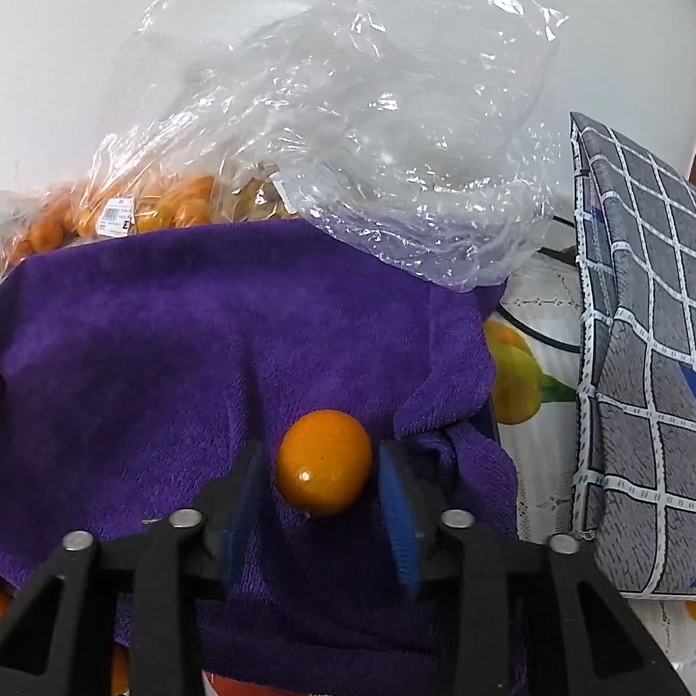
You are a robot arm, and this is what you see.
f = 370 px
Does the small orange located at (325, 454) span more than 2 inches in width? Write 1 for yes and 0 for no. 0
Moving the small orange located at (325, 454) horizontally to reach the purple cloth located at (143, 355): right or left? Left.
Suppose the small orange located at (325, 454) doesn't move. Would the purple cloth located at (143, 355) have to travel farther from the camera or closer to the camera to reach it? Closer.
